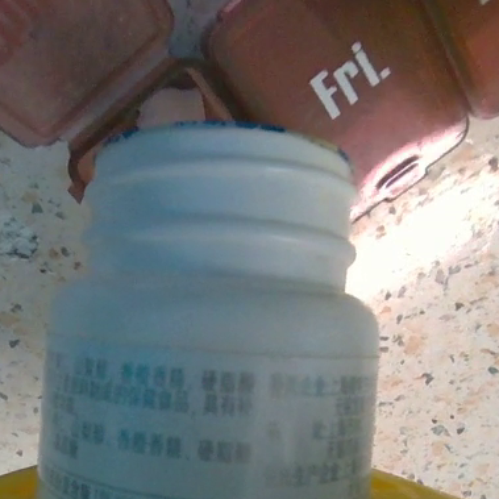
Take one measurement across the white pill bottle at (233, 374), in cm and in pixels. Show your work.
Physical size ~ 4.1 cm
Endpoints: (47, 363), (375, 384)
Apparent size = sqrt((375 - 47)**2 + (384 - 363)**2) = 329 px
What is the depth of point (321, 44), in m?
0.074
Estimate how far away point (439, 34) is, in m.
0.075
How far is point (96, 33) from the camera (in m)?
0.066
